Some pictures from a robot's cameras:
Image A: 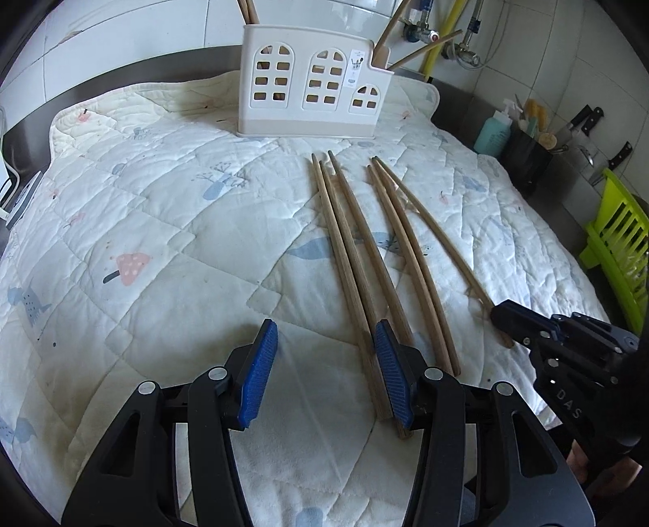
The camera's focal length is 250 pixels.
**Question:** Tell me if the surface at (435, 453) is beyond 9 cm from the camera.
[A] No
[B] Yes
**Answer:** A

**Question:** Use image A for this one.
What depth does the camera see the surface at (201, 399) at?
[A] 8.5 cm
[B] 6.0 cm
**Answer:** B

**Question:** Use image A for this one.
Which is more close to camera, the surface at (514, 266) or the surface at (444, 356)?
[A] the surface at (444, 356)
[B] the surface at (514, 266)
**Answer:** A

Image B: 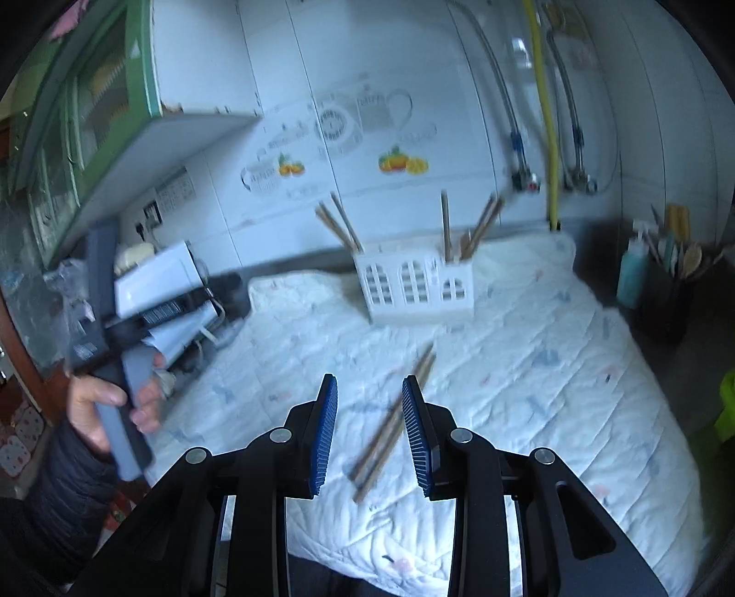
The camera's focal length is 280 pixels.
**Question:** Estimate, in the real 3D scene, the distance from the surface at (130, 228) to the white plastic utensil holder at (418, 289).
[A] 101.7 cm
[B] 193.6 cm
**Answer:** A

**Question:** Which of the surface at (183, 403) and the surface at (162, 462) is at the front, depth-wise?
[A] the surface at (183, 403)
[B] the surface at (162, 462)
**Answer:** B

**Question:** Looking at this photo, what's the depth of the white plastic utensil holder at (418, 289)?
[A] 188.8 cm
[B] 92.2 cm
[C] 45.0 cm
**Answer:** C

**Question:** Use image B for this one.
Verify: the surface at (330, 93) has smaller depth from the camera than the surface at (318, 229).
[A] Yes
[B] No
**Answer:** A

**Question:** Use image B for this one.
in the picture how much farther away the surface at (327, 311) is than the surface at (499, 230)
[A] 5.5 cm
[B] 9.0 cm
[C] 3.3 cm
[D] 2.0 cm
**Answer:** B

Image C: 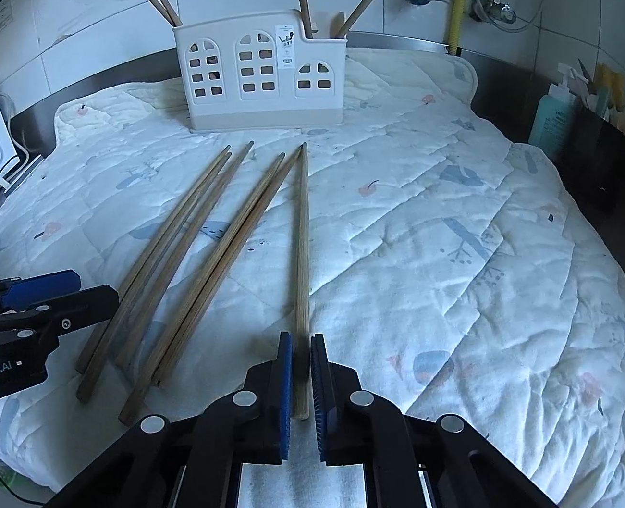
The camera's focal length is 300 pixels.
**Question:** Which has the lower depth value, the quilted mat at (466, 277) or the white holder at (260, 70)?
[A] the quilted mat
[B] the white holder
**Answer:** A

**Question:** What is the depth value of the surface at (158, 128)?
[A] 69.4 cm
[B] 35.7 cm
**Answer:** B

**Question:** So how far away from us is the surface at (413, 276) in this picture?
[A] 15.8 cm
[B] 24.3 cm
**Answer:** A

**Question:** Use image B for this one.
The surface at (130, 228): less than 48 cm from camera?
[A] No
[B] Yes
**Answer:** A

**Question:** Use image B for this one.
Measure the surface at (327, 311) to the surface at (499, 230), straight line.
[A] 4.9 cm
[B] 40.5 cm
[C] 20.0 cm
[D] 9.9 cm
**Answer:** B

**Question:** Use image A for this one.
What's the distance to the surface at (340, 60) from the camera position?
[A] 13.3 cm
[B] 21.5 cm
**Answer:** B

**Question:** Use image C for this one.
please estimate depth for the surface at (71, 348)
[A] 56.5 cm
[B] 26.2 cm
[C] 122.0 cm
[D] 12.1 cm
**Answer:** D

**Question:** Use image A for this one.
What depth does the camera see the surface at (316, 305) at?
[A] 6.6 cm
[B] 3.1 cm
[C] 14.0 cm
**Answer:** C

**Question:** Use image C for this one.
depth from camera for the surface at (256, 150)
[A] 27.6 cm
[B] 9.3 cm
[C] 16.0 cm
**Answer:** A

